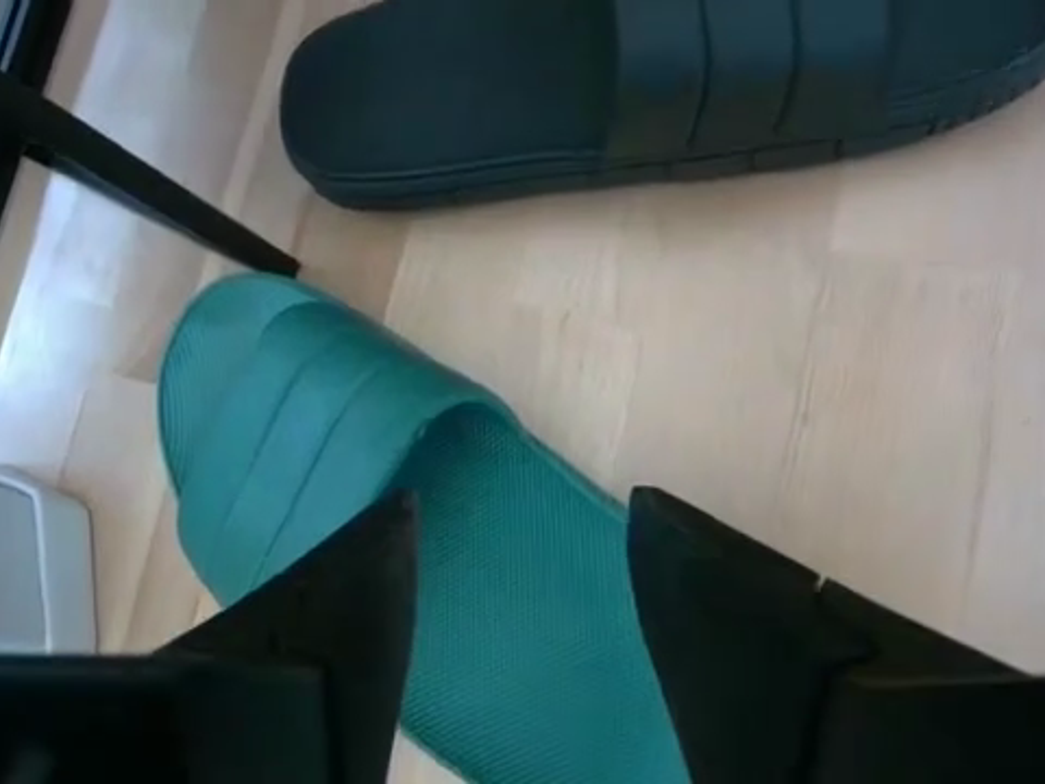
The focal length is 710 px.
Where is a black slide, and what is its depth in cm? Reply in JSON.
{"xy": [462, 101], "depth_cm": 22.9}
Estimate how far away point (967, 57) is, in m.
0.178
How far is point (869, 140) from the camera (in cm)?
19.8
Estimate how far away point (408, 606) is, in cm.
9.1
